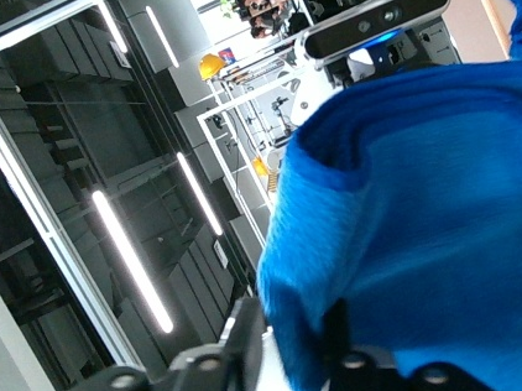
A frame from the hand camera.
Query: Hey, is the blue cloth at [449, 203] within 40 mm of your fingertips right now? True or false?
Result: false
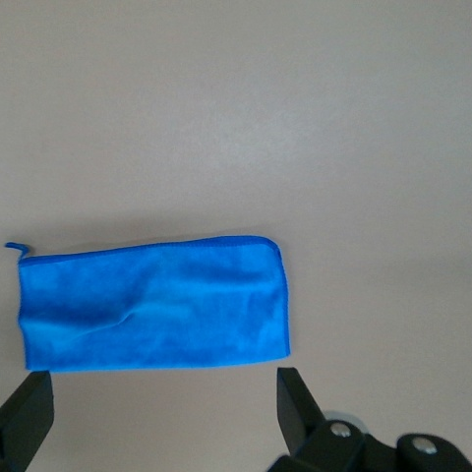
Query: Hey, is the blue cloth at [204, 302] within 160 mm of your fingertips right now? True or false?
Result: false
